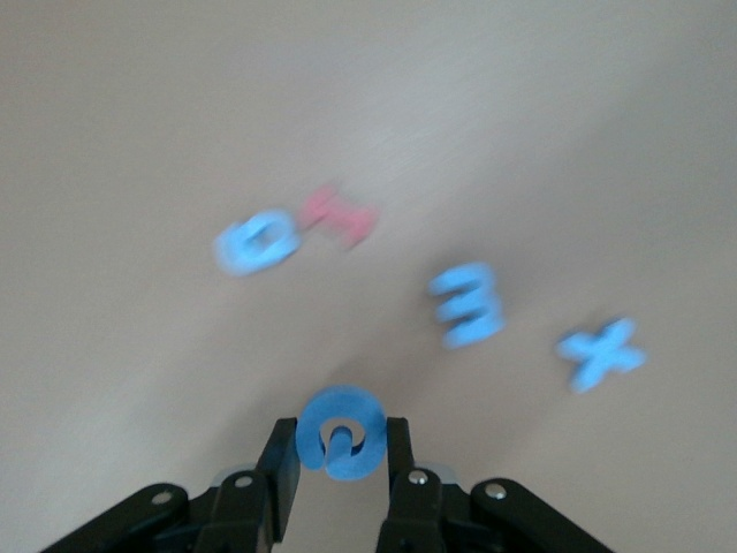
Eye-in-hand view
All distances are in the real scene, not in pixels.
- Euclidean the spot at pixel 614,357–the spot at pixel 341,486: 15.6 centimetres.
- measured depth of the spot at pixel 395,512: 10.0 centimetres.
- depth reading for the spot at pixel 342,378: 22.8 centimetres.
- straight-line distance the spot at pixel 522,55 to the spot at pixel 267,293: 16.8 centimetres.
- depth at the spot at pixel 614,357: 22.3 centimetres.
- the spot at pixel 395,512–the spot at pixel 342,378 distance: 13.0 centimetres.
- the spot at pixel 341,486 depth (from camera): 23.5 centimetres.
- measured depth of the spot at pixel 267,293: 22.4 centimetres.
